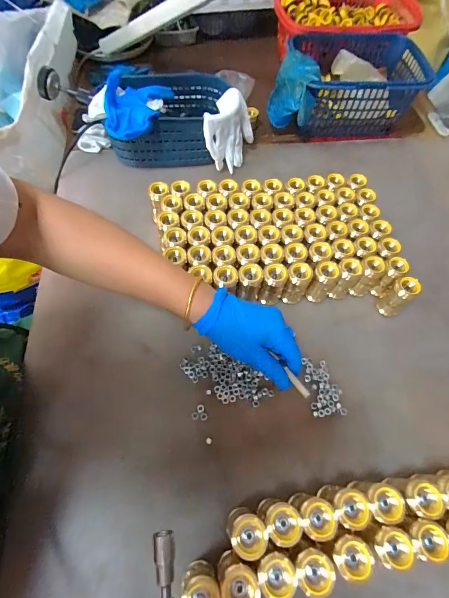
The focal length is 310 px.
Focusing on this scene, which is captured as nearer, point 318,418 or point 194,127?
point 318,418

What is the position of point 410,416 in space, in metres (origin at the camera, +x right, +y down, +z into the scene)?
(0.225, 0.141, 0.378)

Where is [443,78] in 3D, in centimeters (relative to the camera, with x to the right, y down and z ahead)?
(60.2, -60.6, 86.2)

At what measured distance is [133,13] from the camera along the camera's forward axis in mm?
601

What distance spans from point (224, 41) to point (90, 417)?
0.921 metres

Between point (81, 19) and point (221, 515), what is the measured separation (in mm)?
926

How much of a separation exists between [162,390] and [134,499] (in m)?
0.114

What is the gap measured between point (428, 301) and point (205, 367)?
0.334 m

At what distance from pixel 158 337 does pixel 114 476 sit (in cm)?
16.0

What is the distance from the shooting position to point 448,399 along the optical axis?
38.9 cm

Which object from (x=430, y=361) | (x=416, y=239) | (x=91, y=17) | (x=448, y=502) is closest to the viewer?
(x=448, y=502)

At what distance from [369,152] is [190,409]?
0.573m

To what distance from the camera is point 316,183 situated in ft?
1.577

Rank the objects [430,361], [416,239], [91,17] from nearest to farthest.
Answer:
[430,361] → [416,239] → [91,17]

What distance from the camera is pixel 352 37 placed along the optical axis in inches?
23.73

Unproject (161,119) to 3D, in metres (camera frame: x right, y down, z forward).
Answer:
(-0.101, -0.287, 0.501)

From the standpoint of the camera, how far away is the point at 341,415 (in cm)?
37.3

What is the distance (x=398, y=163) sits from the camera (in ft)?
1.933

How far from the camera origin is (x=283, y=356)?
0.338 m

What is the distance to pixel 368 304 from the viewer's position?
452 mm

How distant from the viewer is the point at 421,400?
0.387m
